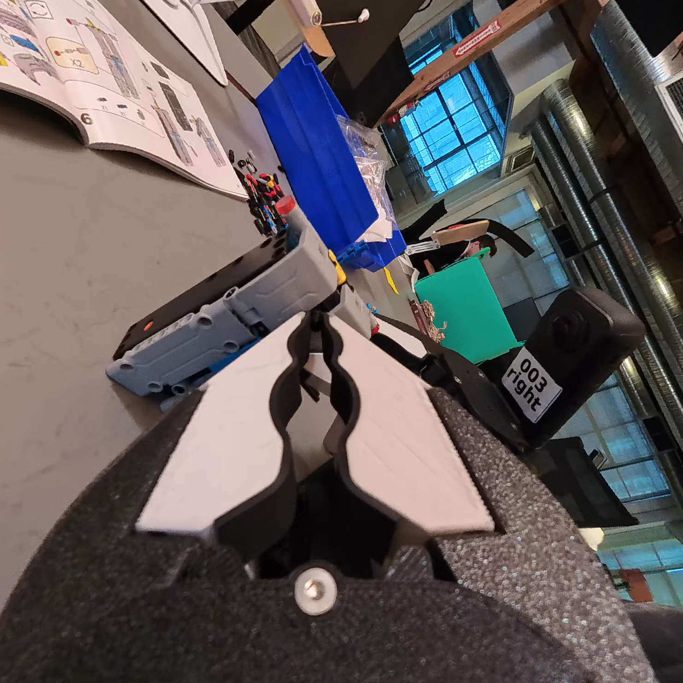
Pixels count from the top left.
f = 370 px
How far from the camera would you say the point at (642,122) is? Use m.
The camera is 3.172 m from the point at (642,122).

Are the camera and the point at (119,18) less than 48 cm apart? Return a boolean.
True

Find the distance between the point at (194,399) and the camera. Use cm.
It's roughly 8.9 cm from the lens.

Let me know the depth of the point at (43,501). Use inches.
4.9 in, roughly.

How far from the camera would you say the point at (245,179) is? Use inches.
I'd say 16.1 in.

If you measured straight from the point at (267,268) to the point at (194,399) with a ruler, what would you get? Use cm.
About 7.4 cm.

